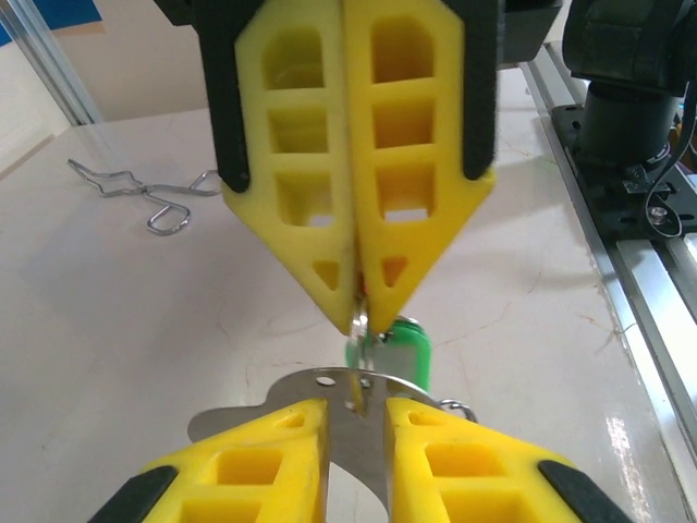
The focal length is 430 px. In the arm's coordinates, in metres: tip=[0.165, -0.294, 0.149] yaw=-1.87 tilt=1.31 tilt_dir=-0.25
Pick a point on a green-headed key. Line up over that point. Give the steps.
Green-headed key: at (413, 351)
Spot straight below the gripper: (358, 426)
Offset right in the picture ≈ 0.014 m
Offset up in the picture ≈ 0.017 m
Picture right, in the arm's axes = (cos(yaw), sin(yaw)) = (cos(-1.87), sin(-1.87)) = (-0.295, -0.956)
Picture up, in the arm's axes = (-sin(yaw), cos(yaw)) = (0.956, -0.295)
Move = offset right × picture right + offset up × picture up = 0.014 × (-0.295, -0.956) + 0.017 × (0.956, -0.295) = (0.012, -0.018) m
Target = tip + move = (0.165, -0.294) + (0.012, -0.018) = (0.177, -0.312) m
Length of the move = √(0.012² + (-0.018)²) = 0.022 m
Lined up to begin with (within 0.02 m)? 0.022 ≥ 0.02, so no
